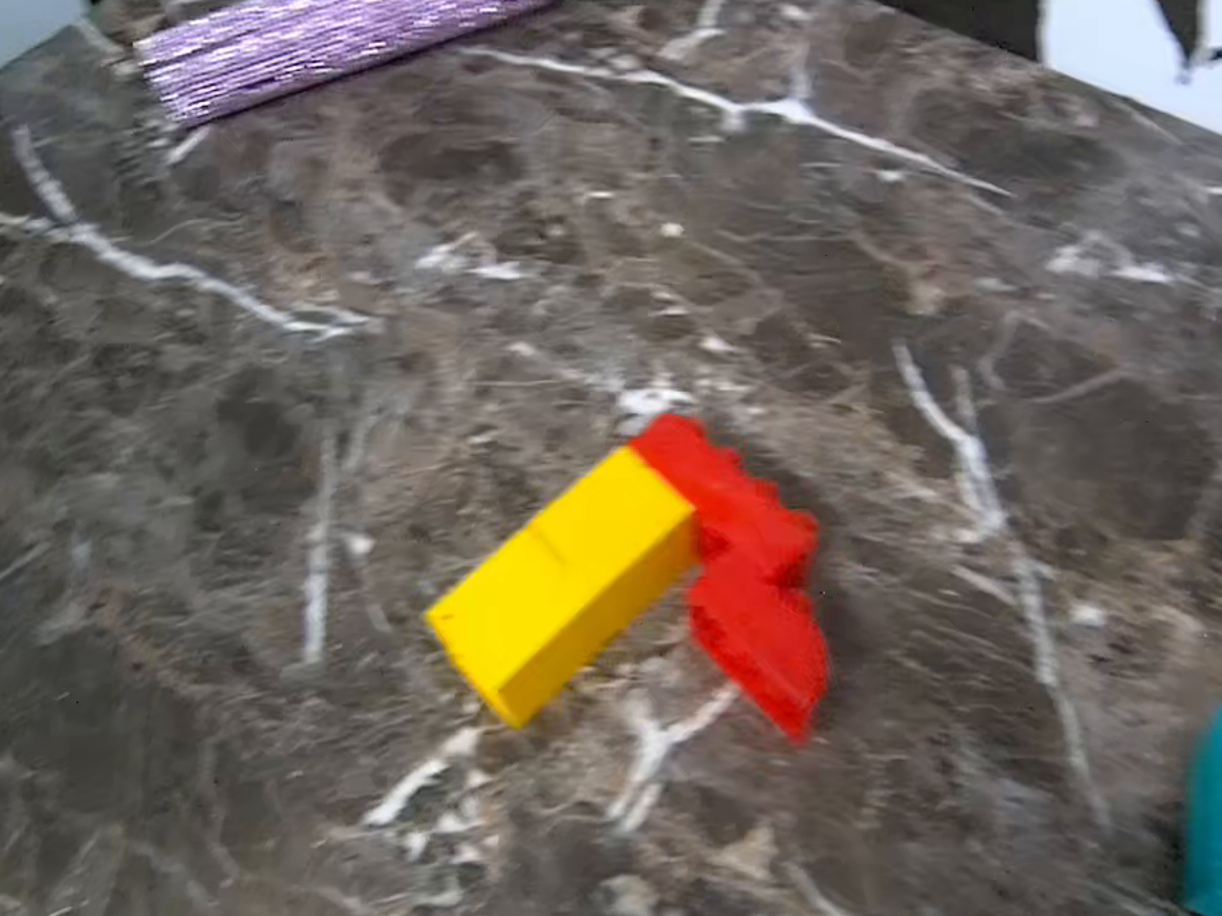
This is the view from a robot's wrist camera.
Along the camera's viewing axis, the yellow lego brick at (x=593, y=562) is 10 inches out.
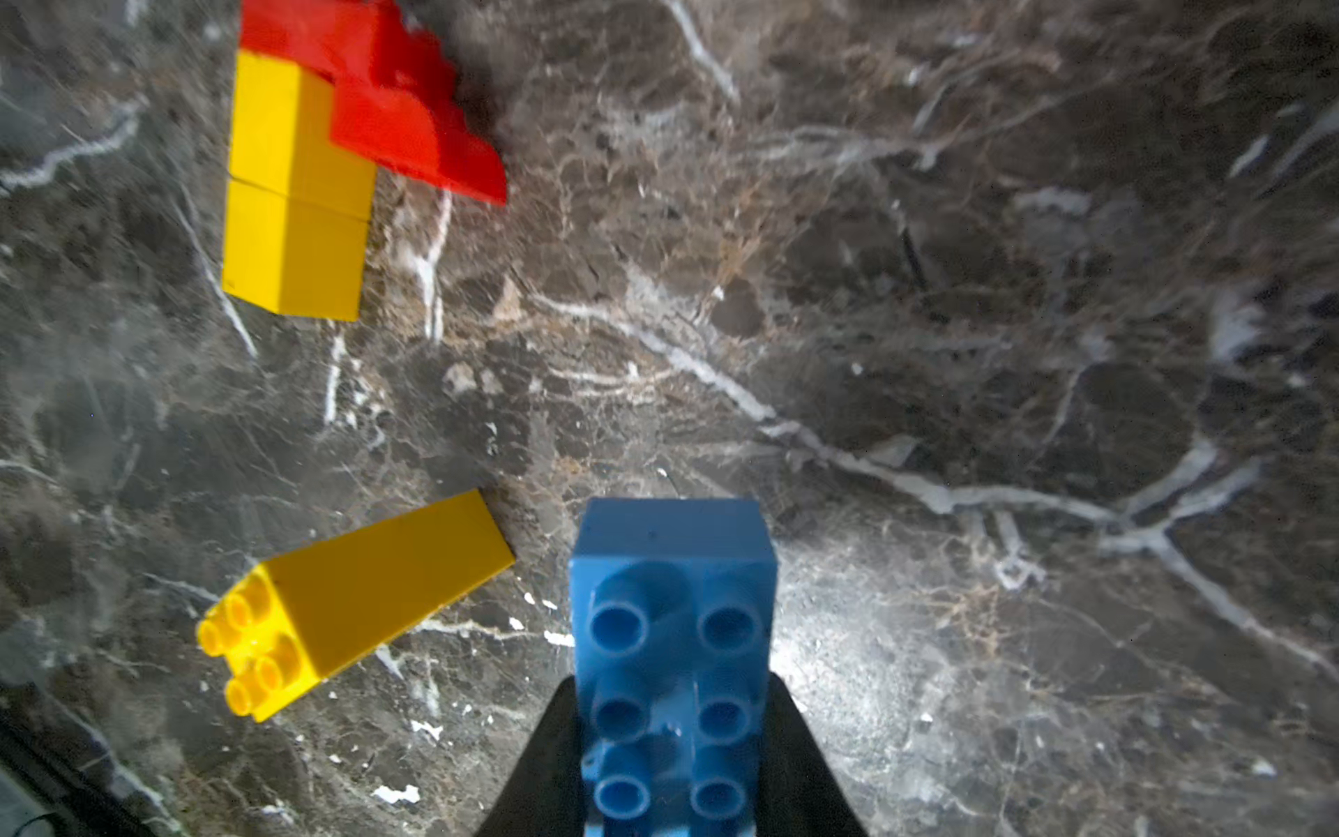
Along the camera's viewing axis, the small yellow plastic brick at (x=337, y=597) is 5 inches out.
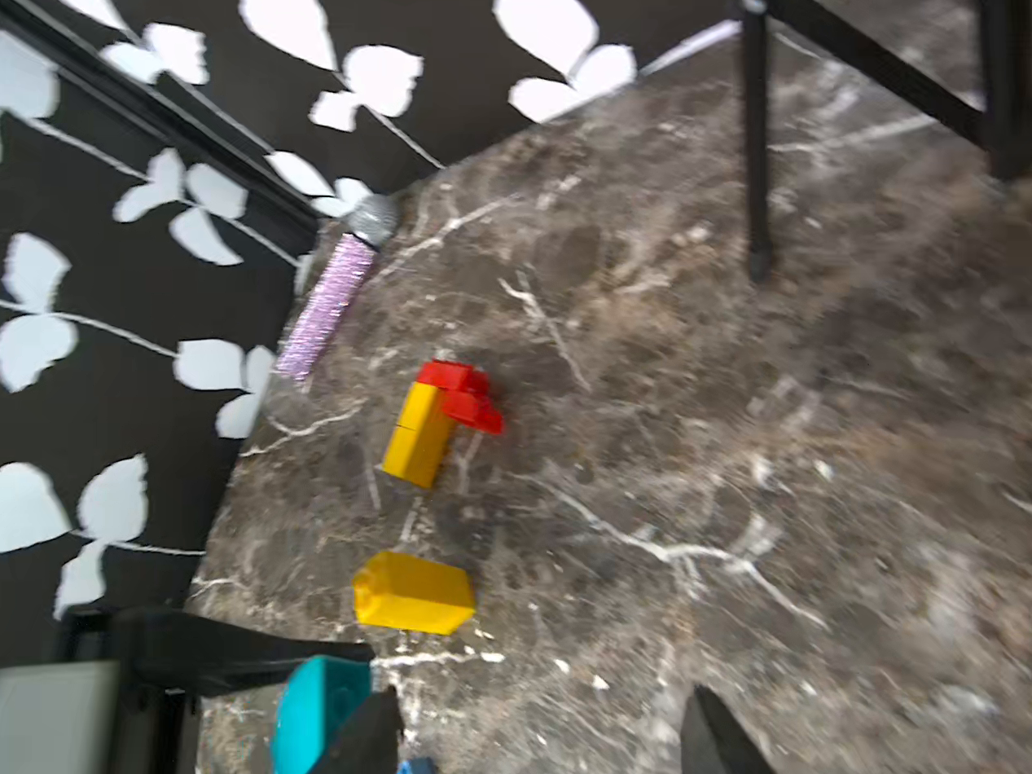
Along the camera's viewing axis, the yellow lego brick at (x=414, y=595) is 14 inches out.
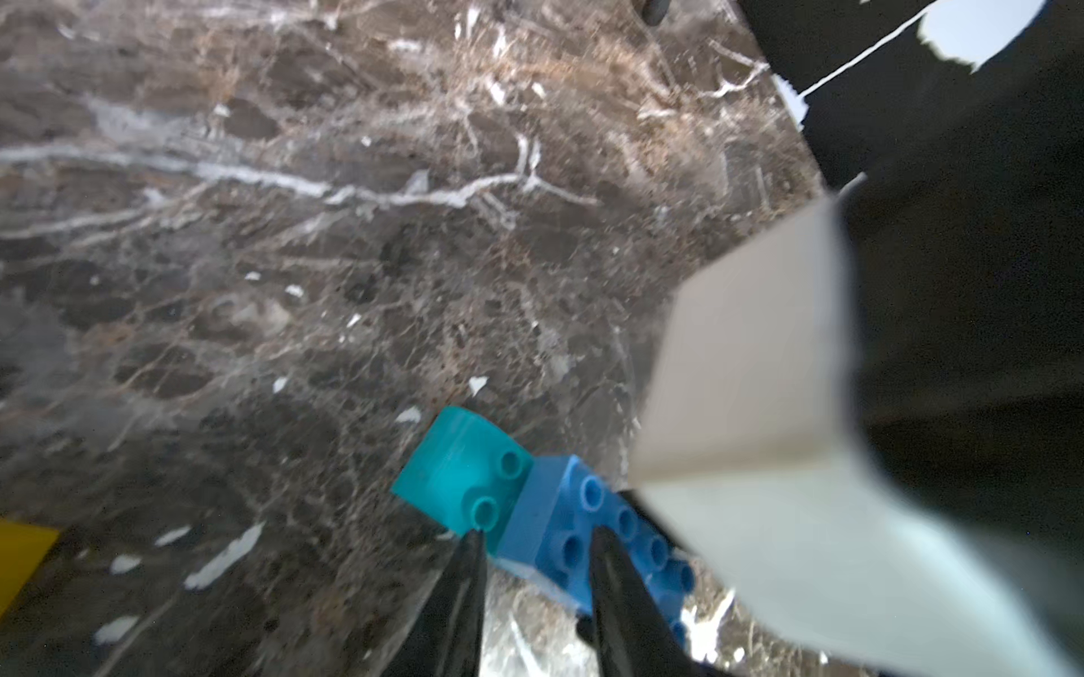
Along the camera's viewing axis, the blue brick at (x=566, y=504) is 4 inches out.
